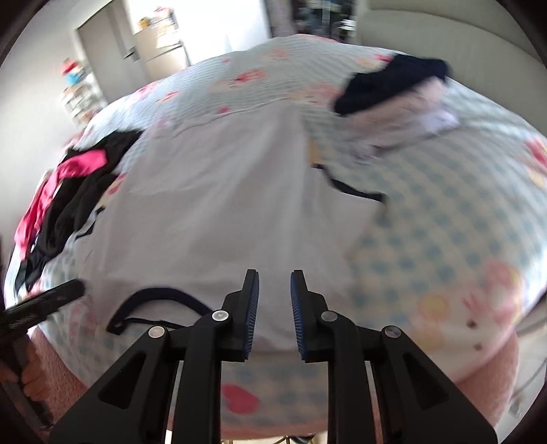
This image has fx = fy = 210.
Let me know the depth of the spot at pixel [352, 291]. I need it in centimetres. The spot at pixel [352, 291] sits about 17.9 centimetres away.
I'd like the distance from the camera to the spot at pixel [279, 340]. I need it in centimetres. 16.9 centimetres or so.
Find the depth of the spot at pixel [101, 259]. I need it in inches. It's 9.4 inches away.
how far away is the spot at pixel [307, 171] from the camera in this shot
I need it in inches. Close to 10.0 inches.
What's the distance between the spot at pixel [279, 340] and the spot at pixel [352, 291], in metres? They're about 0.080 metres apart.
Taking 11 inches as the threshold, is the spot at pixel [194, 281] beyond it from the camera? no
